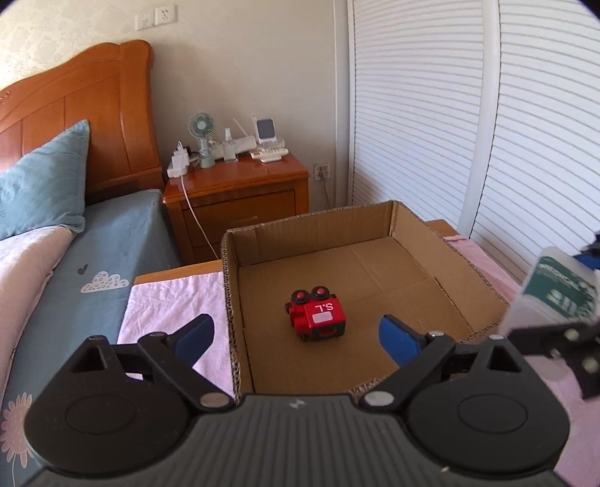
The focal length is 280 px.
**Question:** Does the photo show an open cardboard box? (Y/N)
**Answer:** Y.

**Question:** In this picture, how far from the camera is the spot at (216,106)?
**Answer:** 101.3 cm.

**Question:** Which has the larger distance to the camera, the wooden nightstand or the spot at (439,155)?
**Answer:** The wooden nightstand.

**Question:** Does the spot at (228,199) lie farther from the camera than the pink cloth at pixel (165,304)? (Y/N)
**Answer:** Y.

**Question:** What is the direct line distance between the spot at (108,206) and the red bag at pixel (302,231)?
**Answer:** Not visible.

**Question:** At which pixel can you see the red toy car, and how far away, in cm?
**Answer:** (318,315), 26.3 cm

